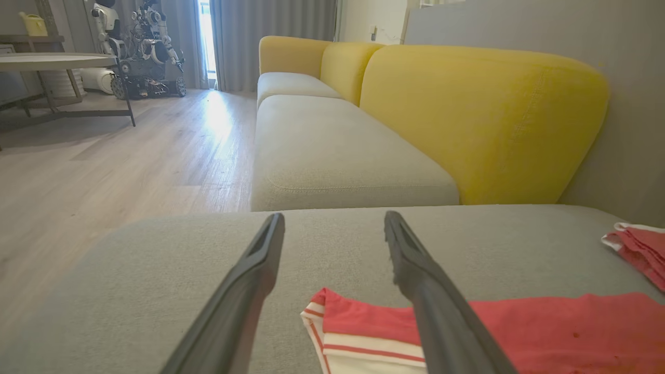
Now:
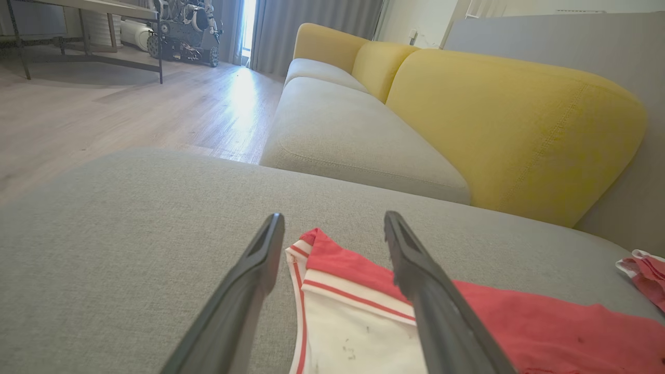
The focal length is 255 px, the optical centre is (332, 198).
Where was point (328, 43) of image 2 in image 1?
[291, 52]
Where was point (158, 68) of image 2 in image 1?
[128, 112]
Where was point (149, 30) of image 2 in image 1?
[111, 72]
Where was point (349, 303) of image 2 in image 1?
[368, 358]
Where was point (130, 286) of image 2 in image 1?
out of view
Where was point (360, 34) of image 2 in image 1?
[321, 35]
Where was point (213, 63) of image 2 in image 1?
[181, 93]
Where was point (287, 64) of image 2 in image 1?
[254, 79]
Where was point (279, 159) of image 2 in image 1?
[270, 195]
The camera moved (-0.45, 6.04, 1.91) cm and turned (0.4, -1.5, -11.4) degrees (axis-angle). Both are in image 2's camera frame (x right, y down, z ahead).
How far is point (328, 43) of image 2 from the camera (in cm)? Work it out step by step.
Match in image 1: (291, 52)
Lens distortion: small
With the camera's turn undone = (291, 52) rotated by (-0.4, 1.5, 11.4) degrees = (327, 50)
Parallax in y = 50 - 43 = 7 px, too small to triangulate
Depth ≈ 249.6 cm
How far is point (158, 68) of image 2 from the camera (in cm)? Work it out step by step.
Match in image 1: (128, 112)
Lens distortion: too large to triangulate
Depth ≈ 174.5 cm
